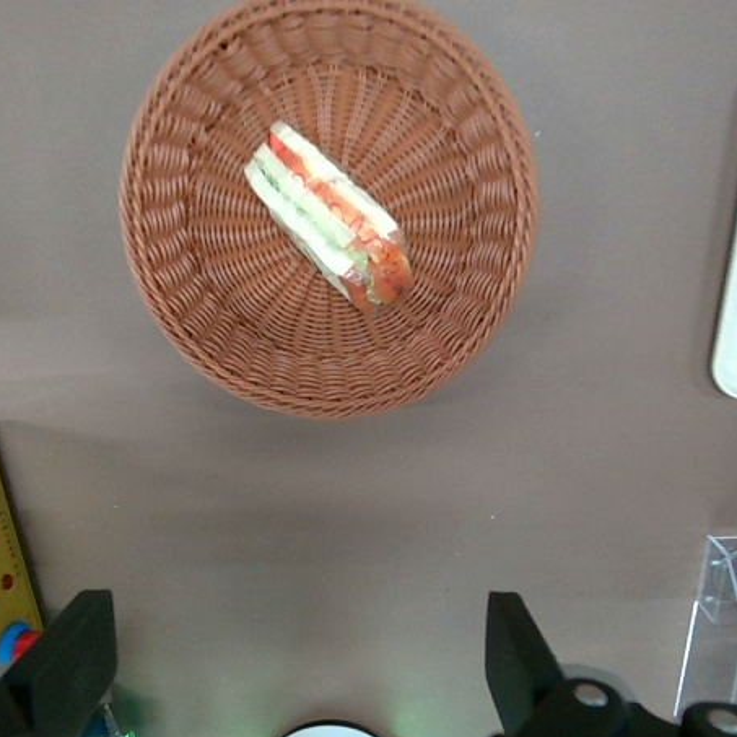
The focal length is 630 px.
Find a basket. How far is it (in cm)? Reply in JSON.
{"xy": [392, 93], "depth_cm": 45.6}
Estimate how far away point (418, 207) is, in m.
0.48
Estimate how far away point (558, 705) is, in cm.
10.2
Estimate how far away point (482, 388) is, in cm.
54.1
